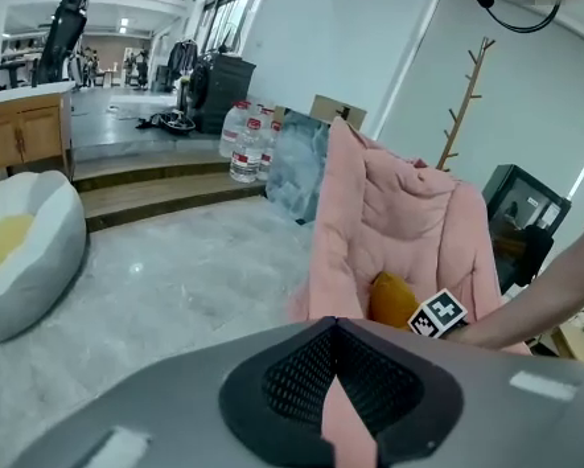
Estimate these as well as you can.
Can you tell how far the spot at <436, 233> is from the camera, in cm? The spot at <436, 233> has a depth from the camera of 54.5 cm.
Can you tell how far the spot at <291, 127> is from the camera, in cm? The spot at <291, 127> has a depth from the camera of 139.5 cm.
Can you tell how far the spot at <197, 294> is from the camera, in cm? The spot at <197, 294> has a depth from the camera of 92.8 cm.
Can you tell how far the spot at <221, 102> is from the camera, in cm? The spot at <221, 102> has a depth from the camera of 187.9 cm.
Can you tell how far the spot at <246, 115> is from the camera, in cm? The spot at <246, 115> has a depth from the camera of 162.5 cm.
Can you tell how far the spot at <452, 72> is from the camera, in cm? The spot at <452, 72> has a depth from the camera of 96.4 cm.
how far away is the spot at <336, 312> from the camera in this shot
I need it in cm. From where the picture was taken, the spot at <336, 312> is about 30.1 cm away.
